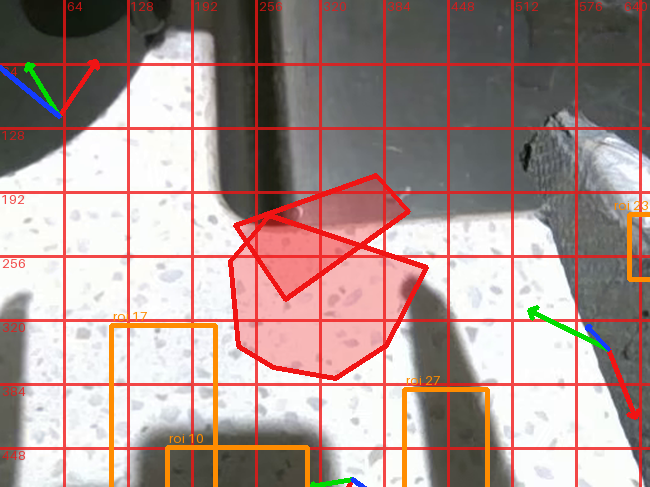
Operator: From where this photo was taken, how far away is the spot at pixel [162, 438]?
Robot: About 0.206 m.
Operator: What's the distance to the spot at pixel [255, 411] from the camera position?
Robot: 0.210 m, roughly.
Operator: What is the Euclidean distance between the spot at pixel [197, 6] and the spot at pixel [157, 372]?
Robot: About 0.118 m.
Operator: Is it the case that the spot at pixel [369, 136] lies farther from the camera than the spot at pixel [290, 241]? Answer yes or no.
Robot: Yes
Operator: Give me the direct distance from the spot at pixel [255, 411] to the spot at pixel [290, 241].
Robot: I'd say 0.047 m.
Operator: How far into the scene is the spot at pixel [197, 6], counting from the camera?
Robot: Its depth is about 0.255 m.
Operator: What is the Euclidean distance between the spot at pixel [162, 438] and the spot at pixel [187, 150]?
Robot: Somewhere around 0.082 m.
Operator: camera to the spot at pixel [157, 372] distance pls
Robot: Depth: 0.212 m.
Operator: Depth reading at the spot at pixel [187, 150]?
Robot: It's 0.236 m away.
